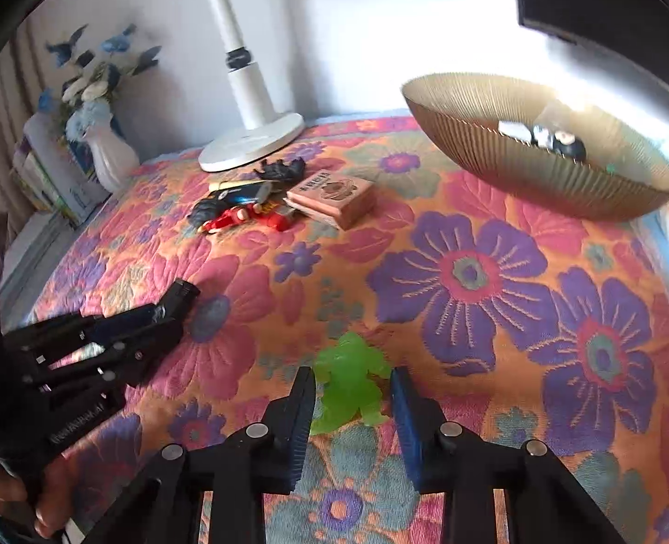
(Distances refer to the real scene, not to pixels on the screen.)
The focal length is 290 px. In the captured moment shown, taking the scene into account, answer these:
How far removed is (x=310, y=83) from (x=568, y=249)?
424mm

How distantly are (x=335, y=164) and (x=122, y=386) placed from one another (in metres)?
0.25

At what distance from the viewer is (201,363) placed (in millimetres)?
150

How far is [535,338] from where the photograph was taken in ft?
0.38

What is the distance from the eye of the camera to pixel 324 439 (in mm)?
110

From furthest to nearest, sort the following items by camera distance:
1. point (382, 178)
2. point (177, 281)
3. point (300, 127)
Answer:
point (300, 127)
point (382, 178)
point (177, 281)

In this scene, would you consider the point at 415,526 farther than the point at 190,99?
No

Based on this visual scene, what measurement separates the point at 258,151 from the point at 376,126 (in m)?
0.15

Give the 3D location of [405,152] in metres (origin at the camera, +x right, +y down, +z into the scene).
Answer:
(0.070, -0.122, 0.267)

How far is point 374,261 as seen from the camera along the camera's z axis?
175 millimetres

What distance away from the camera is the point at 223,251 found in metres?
0.22

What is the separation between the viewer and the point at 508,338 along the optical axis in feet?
0.40

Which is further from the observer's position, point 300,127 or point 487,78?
point 300,127

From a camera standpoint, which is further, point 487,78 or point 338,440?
point 487,78

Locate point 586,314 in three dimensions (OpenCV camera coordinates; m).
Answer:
(0.144, 0.020, 0.116)

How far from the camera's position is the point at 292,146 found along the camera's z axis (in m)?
0.33

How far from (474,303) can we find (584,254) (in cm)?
10.2

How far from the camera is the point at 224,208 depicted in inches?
8.79

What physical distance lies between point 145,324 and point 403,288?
0.562 ft

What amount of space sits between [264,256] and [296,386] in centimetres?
11.9

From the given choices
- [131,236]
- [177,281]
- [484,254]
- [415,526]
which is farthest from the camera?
[131,236]

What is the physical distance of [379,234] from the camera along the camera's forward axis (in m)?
0.19

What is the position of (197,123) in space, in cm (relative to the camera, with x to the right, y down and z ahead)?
(-27.1, -30.0, 47.1)
